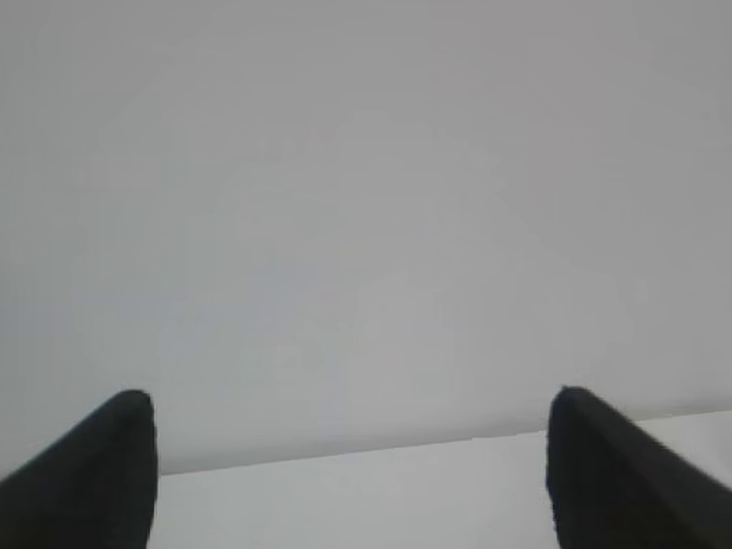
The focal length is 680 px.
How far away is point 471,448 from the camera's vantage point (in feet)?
2.204

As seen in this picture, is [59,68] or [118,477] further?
[59,68]

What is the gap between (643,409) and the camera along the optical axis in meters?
0.727

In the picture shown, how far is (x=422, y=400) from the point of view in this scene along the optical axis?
2.205 ft

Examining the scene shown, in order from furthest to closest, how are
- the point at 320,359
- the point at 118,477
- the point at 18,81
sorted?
the point at 320,359
the point at 18,81
the point at 118,477

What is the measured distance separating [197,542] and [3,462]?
0.204 m

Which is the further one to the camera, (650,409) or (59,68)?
(650,409)

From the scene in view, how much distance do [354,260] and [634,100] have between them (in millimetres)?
260

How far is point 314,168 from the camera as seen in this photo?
543 mm

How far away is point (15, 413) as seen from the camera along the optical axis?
596mm

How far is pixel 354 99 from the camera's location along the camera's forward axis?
20.55 inches

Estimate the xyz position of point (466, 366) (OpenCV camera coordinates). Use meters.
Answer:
(0.096, 0.088, 0.662)

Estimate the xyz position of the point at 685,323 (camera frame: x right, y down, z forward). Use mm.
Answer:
(309, 47, 681)

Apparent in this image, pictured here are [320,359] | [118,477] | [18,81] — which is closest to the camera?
[118,477]

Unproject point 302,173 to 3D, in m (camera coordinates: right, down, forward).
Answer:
(-0.051, -0.081, 0.542)

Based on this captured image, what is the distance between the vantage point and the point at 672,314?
673mm

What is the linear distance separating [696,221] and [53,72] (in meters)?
0.545

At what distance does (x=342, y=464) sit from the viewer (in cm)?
64.9

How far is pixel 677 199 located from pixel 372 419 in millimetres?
341

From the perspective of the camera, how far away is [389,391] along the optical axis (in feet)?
2.161

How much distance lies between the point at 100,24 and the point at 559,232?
0.405 metres

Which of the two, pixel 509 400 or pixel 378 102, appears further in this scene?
pixel 509 400

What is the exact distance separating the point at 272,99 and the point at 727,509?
0.473 metres
